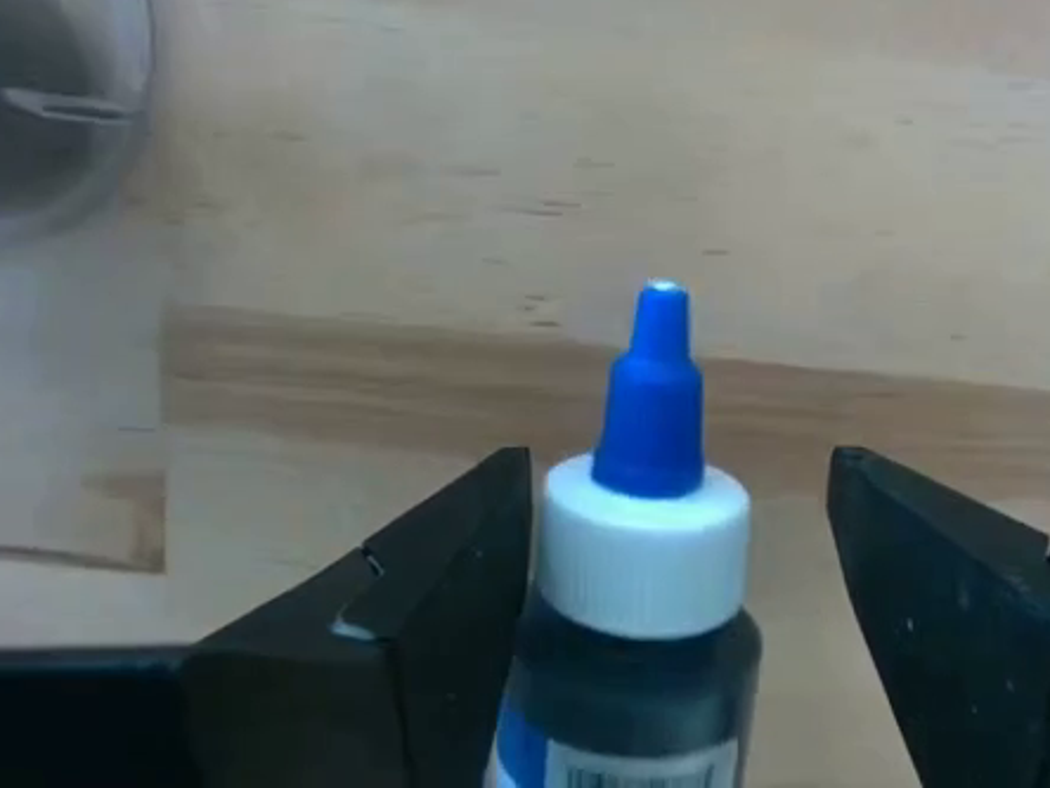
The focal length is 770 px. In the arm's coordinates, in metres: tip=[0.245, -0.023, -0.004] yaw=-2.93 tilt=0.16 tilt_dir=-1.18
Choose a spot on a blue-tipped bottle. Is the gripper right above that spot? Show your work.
Blue-tipped bottle: pixel (649, 469)
Where the gripper would land: (700, 490)
Gap right in the picture ≈ -0.007 m
Gap up in the picture ≈ 0.009 m
Picture right, in the arm's axes = (cos(yaw), sin(yaw)) = (cos(-2.93), sin(-2.93)) = (-0.978, -0.210)
Picture up, in the arm's axes = (-sin(yaw), cos(yaw)) = (0.210, -0.978)
Move = gap right × picture right + gap up × picture up = -0.007 × (-0.978, -0.210) + 0.009 × (0.210, -0.978) = (0.009, -0.007) m
Target = tip + move = (0.245, -0.023) + (0.009, -0.007) = (0.254, -0.030) m
Distance to move = √(0.009² + (-0.007)²) = 0.011 m
Lined up (within 0.02 m)? 0.011 < 0.02, so yes
